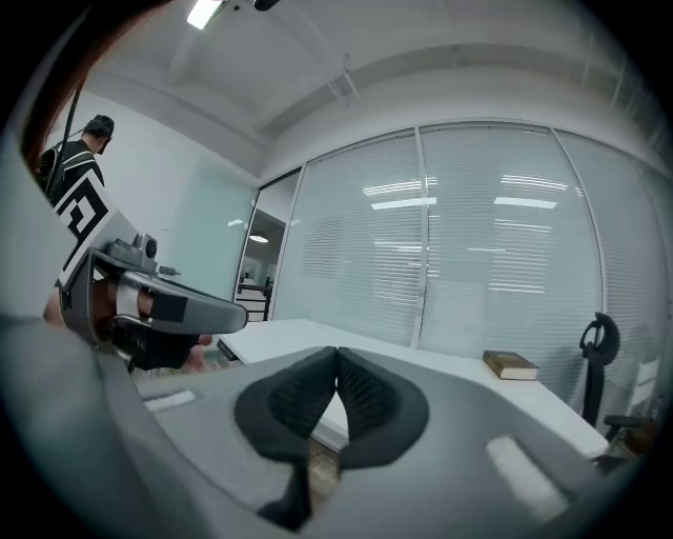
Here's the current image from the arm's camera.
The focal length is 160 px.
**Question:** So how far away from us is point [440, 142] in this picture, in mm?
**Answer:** 819 mm or so.

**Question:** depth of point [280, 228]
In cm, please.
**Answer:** 268.9 cm.

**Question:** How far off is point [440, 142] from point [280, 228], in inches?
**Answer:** approx 100.9 in

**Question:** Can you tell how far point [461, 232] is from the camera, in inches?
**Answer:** Somewhere near 27.2 in.

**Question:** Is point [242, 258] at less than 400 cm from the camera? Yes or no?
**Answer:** yes

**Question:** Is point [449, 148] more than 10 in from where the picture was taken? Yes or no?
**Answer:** yes

